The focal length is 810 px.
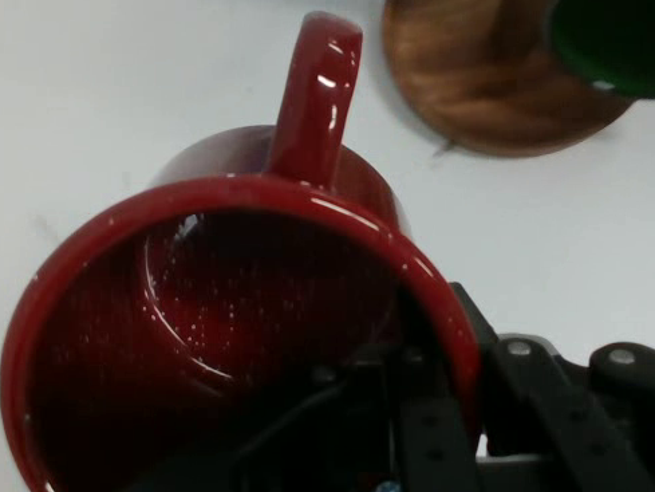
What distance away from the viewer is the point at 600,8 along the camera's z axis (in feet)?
1.150

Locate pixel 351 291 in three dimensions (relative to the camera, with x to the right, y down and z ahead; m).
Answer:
(0.007, 0.012, 0.220)

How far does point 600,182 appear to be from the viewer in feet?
1.401

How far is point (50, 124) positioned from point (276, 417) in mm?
348

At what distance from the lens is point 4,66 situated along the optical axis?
44.6 centimetres

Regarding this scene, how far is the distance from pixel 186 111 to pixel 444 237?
0.507 ft

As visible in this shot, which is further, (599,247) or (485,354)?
(599,247)

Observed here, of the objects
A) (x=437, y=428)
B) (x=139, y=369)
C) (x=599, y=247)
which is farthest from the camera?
(x=599, y=247)

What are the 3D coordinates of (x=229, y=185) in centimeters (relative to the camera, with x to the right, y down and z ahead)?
(-1.8, -1.1, 14.4)

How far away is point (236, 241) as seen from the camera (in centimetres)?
21.6

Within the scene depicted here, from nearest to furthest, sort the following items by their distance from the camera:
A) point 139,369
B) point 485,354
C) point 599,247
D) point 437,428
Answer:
point 437,428, point 485,354, point 139,369, point 599,247

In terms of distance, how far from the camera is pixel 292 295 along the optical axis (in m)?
0.221

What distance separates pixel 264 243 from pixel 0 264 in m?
0.250

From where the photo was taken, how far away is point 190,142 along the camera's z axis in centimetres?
43.4

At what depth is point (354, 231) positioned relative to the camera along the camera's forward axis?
0.486 ft

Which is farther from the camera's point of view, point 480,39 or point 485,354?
point 480,39

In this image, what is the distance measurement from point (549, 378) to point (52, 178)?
0.348 m

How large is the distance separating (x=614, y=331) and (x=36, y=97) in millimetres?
326

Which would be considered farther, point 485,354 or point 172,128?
point 172,128

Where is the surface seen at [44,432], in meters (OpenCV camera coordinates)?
(-0.061, 0.040, 0.174)

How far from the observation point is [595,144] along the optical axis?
0.433 meters

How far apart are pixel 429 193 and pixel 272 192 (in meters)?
0.288

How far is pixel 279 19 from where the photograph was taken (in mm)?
456
